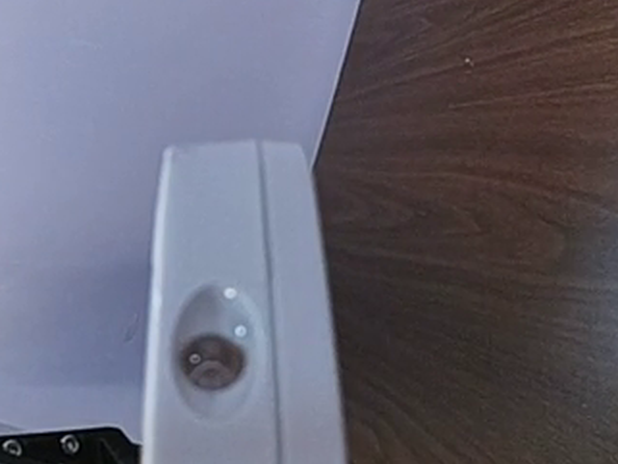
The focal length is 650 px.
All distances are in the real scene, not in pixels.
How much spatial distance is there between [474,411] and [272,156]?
38.2 centimetres

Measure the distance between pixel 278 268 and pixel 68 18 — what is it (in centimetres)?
75.1

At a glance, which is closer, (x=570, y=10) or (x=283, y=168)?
(x=283, y=168)

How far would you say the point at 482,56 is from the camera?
0.514 m

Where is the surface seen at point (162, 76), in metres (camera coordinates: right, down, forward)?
(-0.176, -0.189, 0.762)

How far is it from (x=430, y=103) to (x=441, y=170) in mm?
80

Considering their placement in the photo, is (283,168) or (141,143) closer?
(283,168)

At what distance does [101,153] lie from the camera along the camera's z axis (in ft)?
2.446

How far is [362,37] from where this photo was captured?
0.750 meters

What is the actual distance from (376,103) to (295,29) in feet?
0.685

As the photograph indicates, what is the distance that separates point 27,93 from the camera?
0.705m

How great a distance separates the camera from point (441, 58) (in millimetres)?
572

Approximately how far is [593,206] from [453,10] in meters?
0.280

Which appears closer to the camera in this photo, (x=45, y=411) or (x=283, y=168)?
(x=283, y=168)

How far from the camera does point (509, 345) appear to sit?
403mm

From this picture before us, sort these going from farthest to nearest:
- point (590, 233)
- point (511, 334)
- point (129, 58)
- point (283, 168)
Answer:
point (129, 58), point (511, 334), point (590, 233), point (283, 168)

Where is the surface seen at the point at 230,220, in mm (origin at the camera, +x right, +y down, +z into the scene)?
(-8, -1, 67)

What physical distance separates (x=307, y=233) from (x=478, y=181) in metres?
0.432

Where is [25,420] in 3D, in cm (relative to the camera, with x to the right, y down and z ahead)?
(-34.9, 24.4, 74.7)

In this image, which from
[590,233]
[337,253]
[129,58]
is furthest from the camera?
[129,58]

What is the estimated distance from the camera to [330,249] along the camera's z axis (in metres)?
0.678

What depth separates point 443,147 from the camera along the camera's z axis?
53.8 centimetres

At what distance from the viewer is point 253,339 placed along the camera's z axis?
0.200 ft
